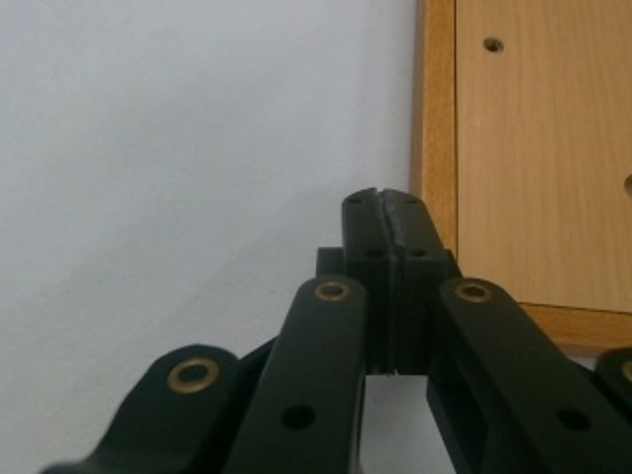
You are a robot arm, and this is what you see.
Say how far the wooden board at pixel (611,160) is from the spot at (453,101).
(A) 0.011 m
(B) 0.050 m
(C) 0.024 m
(B) 0.050 m

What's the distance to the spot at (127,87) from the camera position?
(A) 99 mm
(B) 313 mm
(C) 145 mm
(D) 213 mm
(C) 145 mm

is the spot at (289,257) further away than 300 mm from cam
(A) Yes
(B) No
(B) No

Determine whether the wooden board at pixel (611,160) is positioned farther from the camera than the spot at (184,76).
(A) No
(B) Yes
(A) No

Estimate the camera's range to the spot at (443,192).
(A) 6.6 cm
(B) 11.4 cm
(B) 11.4 cm

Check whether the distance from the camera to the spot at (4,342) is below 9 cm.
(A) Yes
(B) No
(B) No

